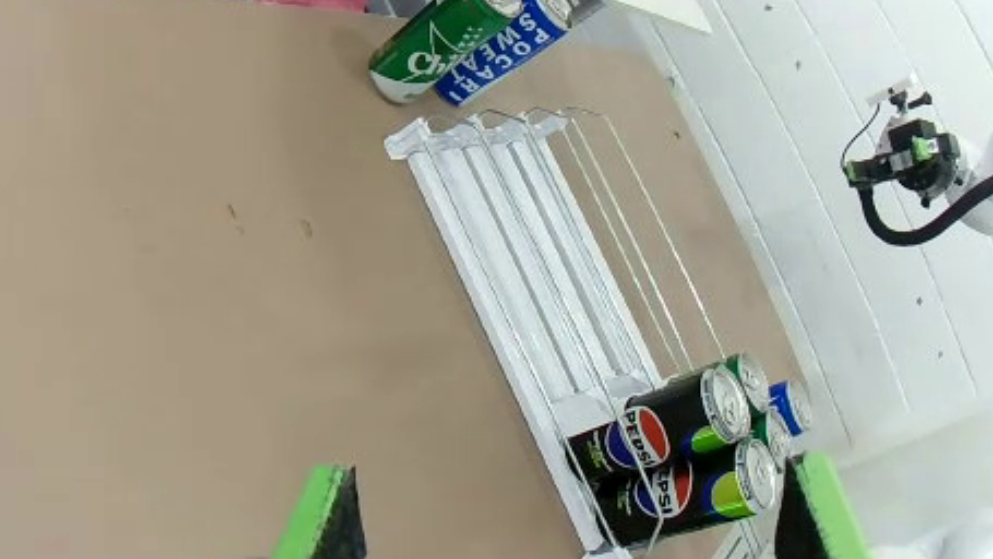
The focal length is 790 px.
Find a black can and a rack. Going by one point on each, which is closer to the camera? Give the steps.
Black can: pixel (699, 409), depth ≈ 51.9 cm
Rack: pixel (572, 267), depth ≈ 72.3 cm
Depths: 51.9 < 72.3
Closer to the camera: black can
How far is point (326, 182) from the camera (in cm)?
54.8
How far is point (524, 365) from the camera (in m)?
0.606
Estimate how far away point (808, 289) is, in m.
1.923
